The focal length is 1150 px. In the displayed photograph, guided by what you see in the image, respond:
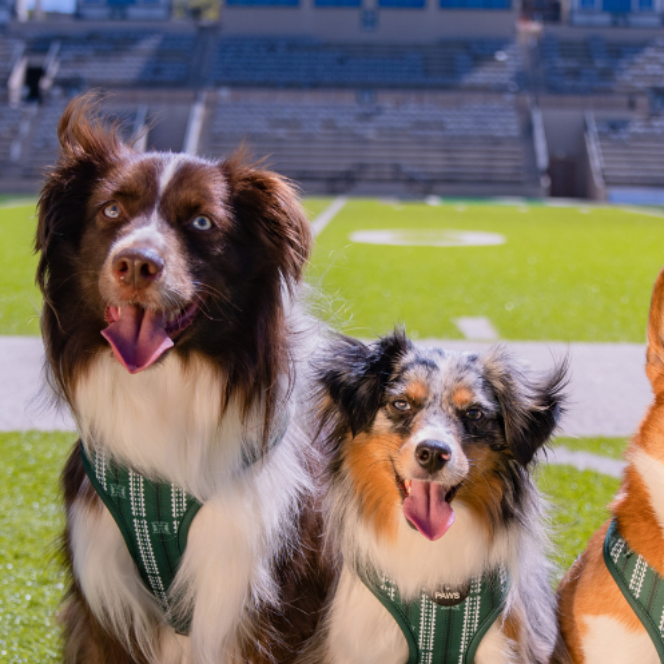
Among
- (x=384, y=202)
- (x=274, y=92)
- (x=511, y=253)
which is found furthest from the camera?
(x=274, y=92)

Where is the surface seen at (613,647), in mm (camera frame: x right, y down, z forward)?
(505, 564, 2004)

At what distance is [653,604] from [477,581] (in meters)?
0.32

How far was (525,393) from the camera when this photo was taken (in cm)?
211

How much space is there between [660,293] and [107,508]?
3.70 ft

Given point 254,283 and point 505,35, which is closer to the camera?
point 254,283

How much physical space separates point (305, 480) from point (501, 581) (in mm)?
452

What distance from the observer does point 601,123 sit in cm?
4465

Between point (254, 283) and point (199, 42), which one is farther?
point (199, 42)

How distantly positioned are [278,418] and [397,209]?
26.5 meters

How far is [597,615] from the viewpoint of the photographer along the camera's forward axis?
6.73ft

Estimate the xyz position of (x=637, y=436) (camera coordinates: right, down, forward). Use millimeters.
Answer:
(580, 197, 2137)

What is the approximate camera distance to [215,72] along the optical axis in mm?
49360

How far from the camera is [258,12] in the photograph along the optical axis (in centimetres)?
5387

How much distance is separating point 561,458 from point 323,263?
2472mm

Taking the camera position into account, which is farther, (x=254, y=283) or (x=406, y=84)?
(x=406, y=84)

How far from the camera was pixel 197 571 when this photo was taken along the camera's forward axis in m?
2.19

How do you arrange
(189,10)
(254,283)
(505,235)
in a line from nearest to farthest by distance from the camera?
(254,283)
(505,235)
(189,10)

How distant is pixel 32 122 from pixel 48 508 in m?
43.0

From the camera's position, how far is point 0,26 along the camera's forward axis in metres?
54.1

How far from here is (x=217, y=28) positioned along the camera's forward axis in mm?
53570

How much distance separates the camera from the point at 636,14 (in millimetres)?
54072

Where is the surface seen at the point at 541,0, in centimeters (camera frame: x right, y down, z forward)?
(1293, -2031, 7088)
